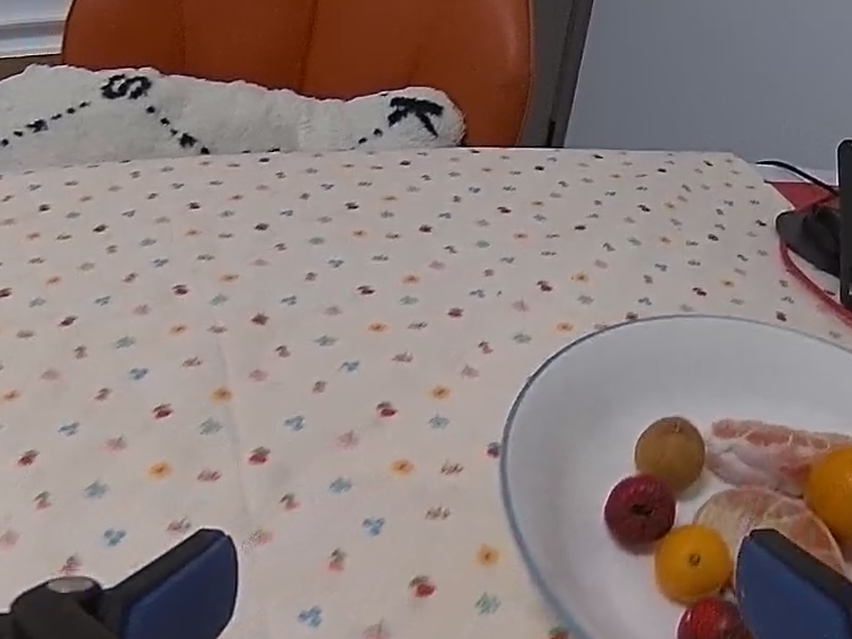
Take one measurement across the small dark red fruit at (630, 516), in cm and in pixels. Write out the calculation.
Actual size ≈ 2.3 cm
Edges: (610, 530), (669, 491)
Size in pixels = √((669 - 610)² + (530 - 491)²) = 71 px
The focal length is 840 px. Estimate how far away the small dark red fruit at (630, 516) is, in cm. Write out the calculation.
Depth = focal length × actual size / size in pixels = 840 × 2.3 / 71 = 27.2 cm
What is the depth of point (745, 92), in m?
1.328
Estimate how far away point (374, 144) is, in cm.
69.8
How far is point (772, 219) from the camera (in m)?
0.542
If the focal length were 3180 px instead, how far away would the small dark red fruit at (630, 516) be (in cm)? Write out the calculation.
Depth = focal length × actual size / size in pixels = 3180 × 2.3 / 71 = 103.0 cm
